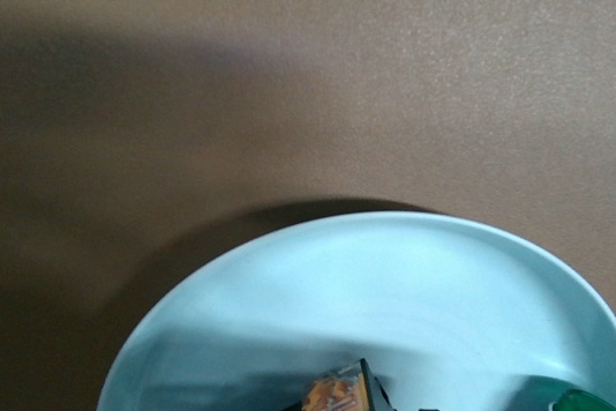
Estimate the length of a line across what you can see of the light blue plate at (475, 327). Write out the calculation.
Actual size ≈ 15.7 cm
Edge pixels: (98, 405), (600, 296)
Size in the image = √((600 − 98)² + (405 − 296)²) = 514 px
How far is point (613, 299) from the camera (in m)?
0.156
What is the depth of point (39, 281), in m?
0.142
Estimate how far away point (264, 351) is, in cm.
15.2
